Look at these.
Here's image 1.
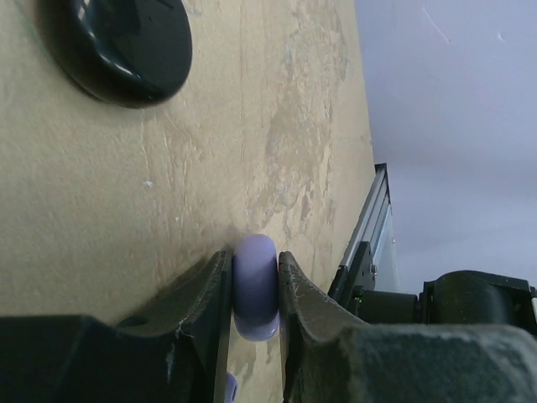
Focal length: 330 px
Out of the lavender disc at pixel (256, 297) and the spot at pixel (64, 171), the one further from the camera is the lavender disc at pixel (256, 297).
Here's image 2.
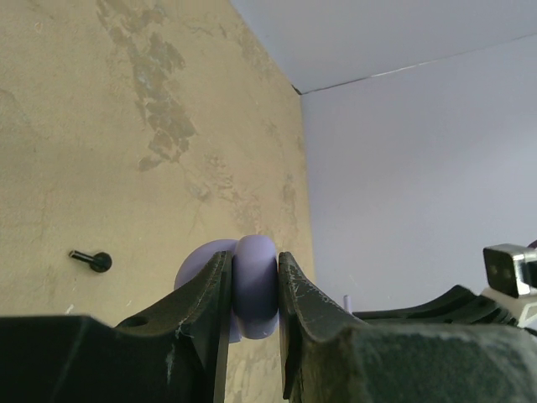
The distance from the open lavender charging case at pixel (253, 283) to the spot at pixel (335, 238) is 29 inches.
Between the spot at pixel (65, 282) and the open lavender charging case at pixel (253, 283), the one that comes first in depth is the open lavender charging case at pixel (253, 283).
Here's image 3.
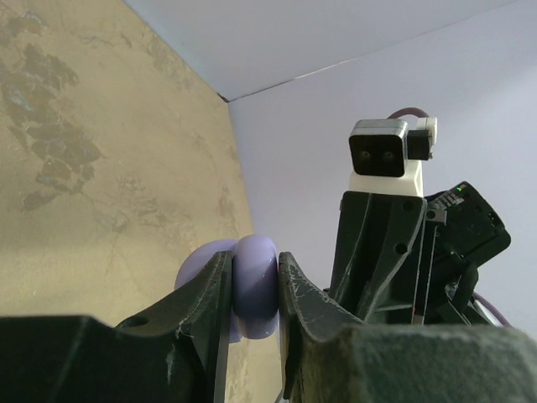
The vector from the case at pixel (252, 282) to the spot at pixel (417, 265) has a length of 6 inches.
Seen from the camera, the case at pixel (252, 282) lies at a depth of 5 inches.
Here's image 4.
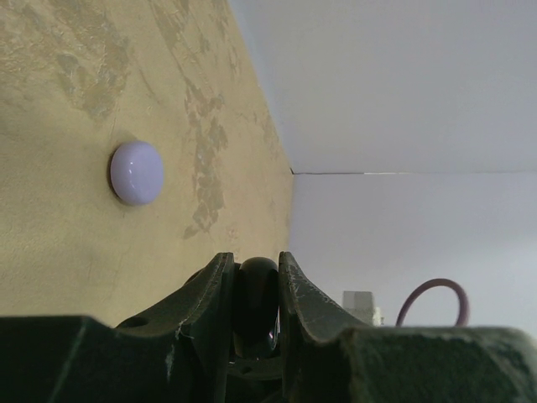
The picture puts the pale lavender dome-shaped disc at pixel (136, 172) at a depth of 9 inches.
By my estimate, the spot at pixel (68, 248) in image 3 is 11 inches from the camera.
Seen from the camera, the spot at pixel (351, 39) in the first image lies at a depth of 16 inches.
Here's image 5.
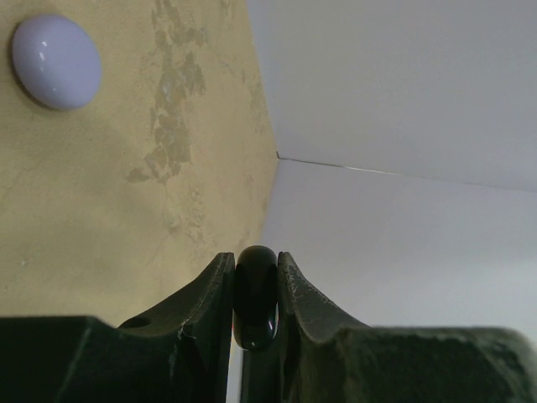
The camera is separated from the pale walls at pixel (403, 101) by 25 inches.
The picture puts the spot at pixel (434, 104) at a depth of 25 inches.
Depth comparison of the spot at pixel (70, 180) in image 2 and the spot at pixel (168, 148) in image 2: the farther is the spot at pixel (168, 148) in image 2.
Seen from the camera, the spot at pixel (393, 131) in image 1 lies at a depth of 20 inches.
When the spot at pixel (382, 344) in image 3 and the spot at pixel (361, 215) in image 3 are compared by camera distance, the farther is the spot at pixel (361, 215) in image 3.
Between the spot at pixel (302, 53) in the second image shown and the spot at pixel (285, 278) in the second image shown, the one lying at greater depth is the spot at pixel (302, 53) in the second image shown.
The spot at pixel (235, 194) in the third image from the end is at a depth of 30 inches.
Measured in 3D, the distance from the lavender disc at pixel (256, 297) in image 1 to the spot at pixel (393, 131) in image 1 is 17 inches.
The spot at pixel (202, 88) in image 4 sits 15 inches from the camera.
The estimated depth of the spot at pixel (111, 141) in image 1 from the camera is 4 inches.
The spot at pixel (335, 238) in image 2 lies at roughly 33 inches from the camera.
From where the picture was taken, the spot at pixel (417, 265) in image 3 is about 9 inches away.
